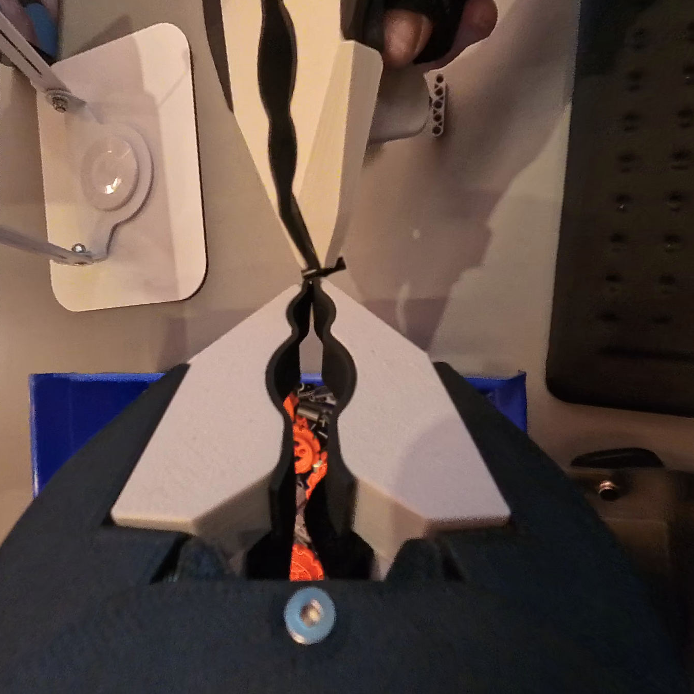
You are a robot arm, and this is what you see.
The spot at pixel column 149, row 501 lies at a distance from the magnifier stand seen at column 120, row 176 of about 35cm.
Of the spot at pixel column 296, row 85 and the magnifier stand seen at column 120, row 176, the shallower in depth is the spot at pixel column 296, row 85.
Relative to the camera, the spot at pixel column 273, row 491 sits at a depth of 7cm.
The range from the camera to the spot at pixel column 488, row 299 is 28cm.
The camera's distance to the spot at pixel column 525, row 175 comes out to 26cm.
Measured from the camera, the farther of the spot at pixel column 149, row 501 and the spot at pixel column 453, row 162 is the spot at pixel column 453, row 162.
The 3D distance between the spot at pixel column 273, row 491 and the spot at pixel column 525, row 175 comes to 26cm.
